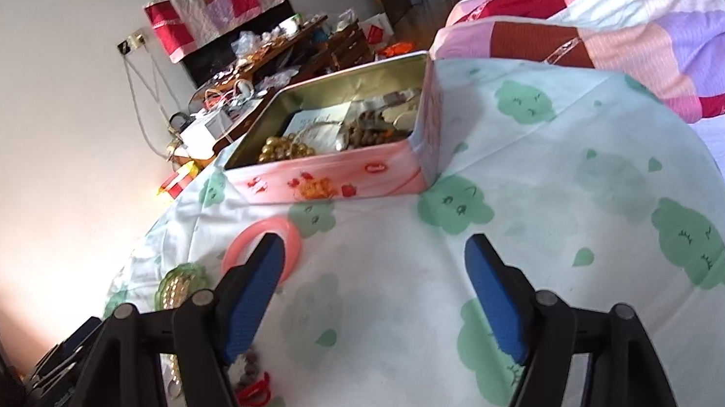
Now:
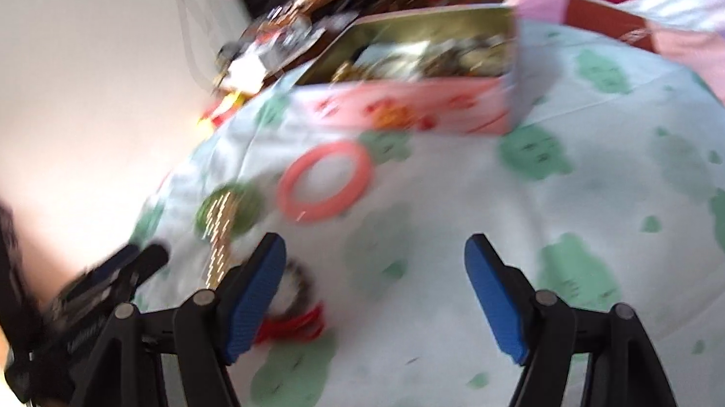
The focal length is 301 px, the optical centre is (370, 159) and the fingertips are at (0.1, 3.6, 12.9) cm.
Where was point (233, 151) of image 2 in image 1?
[182, 232]
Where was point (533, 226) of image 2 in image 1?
[455, 282]
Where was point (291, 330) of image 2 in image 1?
[245, 398]
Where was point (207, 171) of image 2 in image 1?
[161, 253]
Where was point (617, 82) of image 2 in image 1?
[541, 110]
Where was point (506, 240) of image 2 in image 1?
[429, 299]
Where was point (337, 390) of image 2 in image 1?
out of view
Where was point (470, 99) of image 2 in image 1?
[382, 164]
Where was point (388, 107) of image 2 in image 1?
[309, 181]
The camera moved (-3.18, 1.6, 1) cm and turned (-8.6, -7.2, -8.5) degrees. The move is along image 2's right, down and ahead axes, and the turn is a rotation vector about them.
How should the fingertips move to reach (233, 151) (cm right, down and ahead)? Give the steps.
Same point in image 1: (182, 232)
Lens distortion: too large to triangulate
Depth ≈ 30.8 cm
Right of the camera ≈ -15.2 cm
Down from the camera ≈ -0.8 cm
From the fingertips = (right, down, depth) − fingertips = (-15.2, -0.8, 30.8) − (0.1, 3.6, 12.9) = (-15.3, -4.4, 17.9) cm
Between the fingers? no
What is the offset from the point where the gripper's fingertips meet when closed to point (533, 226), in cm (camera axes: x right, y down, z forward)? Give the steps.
Same point in image 1: (455, 282)
Lens distortion: too large to triangulate
Depth ≈ 14.2 cm
Right of the camera ≈ 8.8 cm
Down from the camera ≈ 3.6 cm
From the fingertips = (right, down, depth) − fingertips = (8.8, 3.6, 14.2) − (0.1, 3.6, 12.9) = (8.7, 0.0, 1.3) cm
Between the fingers? no
